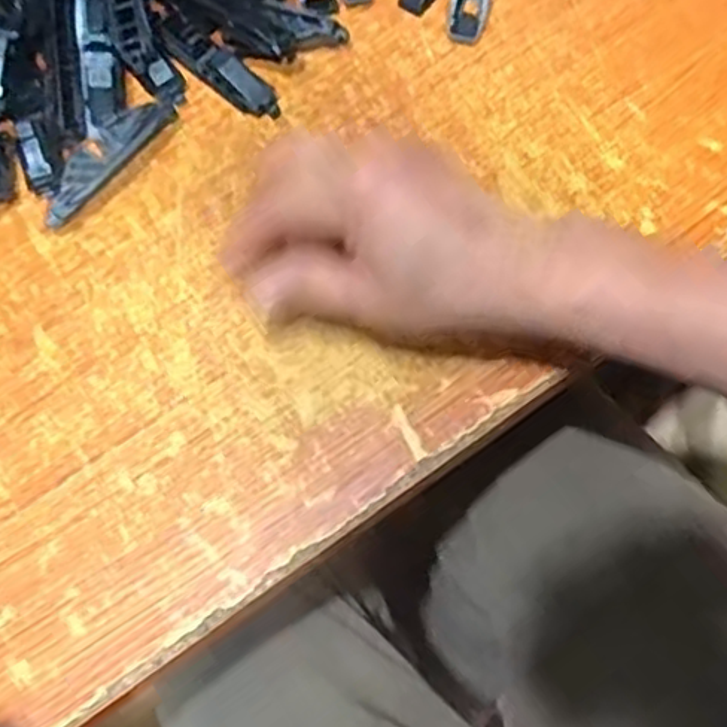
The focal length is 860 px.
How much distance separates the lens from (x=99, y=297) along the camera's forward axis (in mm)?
412

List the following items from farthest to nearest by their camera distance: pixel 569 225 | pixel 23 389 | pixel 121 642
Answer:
pixel 23 389 > pixel 121 642 > pixel 569 225

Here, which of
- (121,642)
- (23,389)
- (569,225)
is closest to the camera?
(569,225)

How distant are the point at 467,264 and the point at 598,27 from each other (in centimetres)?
19.7

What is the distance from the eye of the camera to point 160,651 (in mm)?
358

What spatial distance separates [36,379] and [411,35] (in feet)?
0.818

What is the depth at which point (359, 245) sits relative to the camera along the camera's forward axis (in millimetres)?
325

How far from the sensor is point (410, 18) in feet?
1.464

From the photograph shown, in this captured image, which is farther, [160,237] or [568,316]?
[160,237]

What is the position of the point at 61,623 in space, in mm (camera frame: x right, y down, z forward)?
(-123, 107, 366)

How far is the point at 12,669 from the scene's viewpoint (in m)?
0.361

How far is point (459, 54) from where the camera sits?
438 mm

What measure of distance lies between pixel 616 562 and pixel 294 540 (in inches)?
7.51

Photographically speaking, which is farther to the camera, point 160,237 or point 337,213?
point 160,237

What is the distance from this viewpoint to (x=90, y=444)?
15.36 inches

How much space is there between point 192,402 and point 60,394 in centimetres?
6.0

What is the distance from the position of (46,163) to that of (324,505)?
0.212m

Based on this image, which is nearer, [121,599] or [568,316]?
[568,316]

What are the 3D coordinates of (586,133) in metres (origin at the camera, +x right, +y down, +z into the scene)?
(0.110, -0.113, 0.418)

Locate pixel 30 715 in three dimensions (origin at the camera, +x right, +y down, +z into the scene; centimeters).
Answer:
(-13.1, 14.0, 35.4)

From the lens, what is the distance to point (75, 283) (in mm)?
415

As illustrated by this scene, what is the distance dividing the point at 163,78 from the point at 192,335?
13.6cm

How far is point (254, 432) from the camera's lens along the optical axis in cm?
38.4
